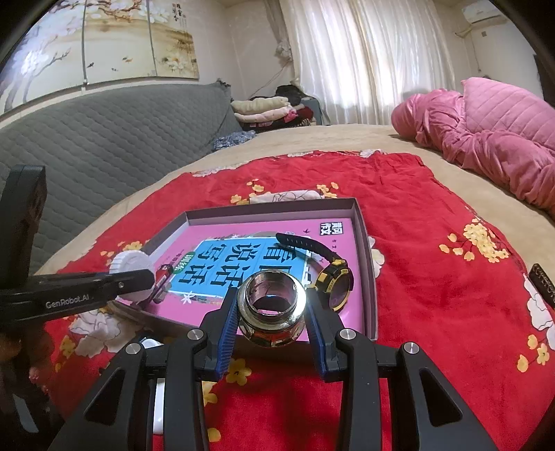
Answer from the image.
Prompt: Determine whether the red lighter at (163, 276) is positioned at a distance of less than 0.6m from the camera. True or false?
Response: true

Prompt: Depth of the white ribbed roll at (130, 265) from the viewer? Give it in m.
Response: 0.165m

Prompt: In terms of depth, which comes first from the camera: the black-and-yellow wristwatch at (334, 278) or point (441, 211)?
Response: the black-and-yellow wristwatch at (334, 278)

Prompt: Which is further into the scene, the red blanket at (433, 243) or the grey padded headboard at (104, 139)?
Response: the grey padded headboard

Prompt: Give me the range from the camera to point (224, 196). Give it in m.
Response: 0.443m

